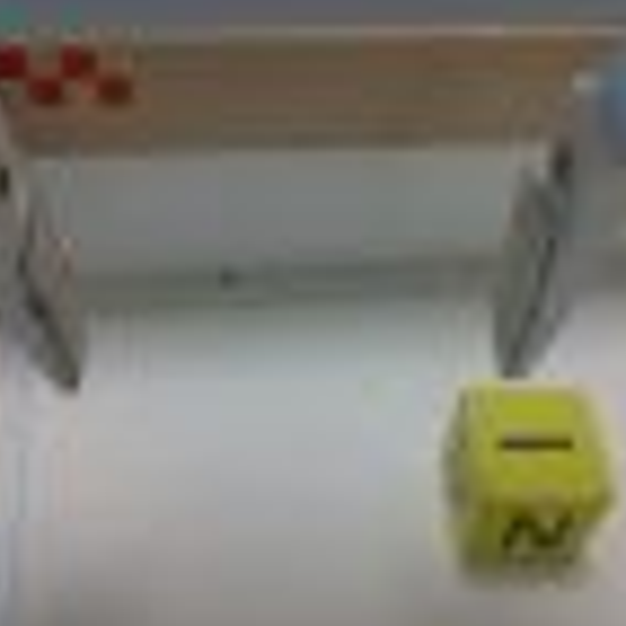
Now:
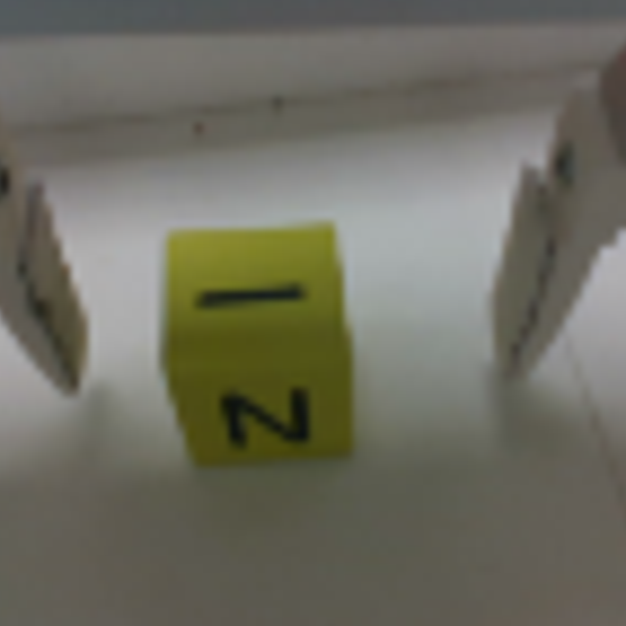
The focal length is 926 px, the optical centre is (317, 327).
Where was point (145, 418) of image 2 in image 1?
[418, 521]
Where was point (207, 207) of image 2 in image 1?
[434, 348]
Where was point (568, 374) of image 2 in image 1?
out of view
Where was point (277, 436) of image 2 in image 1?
[535, 546]
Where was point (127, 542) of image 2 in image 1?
[424, 619]
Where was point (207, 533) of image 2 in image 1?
[482, 615]
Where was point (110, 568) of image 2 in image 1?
out of view
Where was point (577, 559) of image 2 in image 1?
out of view
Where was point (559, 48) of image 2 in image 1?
out of view
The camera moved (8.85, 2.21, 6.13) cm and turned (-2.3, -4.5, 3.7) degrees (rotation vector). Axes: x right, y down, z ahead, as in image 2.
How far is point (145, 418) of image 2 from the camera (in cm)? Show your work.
Match in image 1: (418, 521)
Lens distortion: small
Without the rotation = (418, 521) rotated by (2.3, 4.5, -3.7) degrees = (503, 475)
Disparity in x = 503 - 145 = 358 px
Pixels from centre = 503 - 317 = 186 px
Depth = (focal length * move right - pixels from centre * move ahead) / disparity = (926 * 8.85 - 186 * 6.13) / 358 = (8195.1 - 1140.18) / 358 = 7054.92 / 358 = 19.7 cm
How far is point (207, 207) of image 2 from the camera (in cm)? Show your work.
Match in image 1: (434, 348)
Lens distortion: small
Without the rotation = (434, 348) rotated by (2.3, 4.5, -3.7) degrees = (509, 301)
Disparity in x = 509 - 207 = 302 px
Pixels from centre = 509 - 317 = 192 px
Depth = (focal length * move right - pixels from centre * move ahead) / disparity = (926 * 8.85 - 192 * 6.13) / 302 = (8195.1 - 1176.96) / 302 = 7018.14 / 302 = 23.2 cm
